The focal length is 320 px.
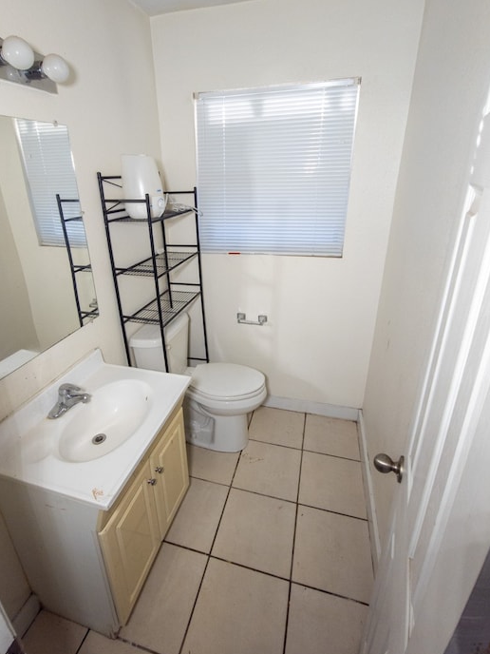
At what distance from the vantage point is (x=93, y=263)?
1367 mm

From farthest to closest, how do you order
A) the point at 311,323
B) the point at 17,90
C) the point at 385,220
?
the point at 311,323, the point at 385,220, the point at 17,90

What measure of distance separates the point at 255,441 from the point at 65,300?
4.76 feet

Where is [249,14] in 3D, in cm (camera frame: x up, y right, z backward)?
(157, 2, -146)

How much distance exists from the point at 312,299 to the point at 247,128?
107cm

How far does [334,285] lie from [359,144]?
30.5 inches

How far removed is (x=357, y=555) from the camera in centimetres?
157

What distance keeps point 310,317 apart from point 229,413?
0.78 meters

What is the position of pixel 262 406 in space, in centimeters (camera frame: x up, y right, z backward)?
(-57, 12, -244)

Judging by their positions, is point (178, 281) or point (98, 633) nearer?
point (98, 633)

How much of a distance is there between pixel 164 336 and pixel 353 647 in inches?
55.9

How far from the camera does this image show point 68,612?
1294mm

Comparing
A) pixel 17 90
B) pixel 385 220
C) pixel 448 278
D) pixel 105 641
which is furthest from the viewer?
pixel 385 220

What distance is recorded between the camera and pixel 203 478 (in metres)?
1.89

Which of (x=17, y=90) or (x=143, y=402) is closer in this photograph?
(x=17, y=90)

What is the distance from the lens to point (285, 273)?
6.49ft

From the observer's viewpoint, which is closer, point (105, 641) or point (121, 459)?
point (121, 459)

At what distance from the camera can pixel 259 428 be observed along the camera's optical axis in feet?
7.36

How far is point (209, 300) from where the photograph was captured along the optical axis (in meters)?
2.15

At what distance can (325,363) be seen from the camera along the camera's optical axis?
2194 millimetres

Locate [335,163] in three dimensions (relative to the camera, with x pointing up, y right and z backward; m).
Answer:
(0.90, 0.49, -1.69)

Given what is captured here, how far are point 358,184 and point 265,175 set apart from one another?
512 millimetres

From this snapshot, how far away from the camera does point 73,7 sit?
108 cm
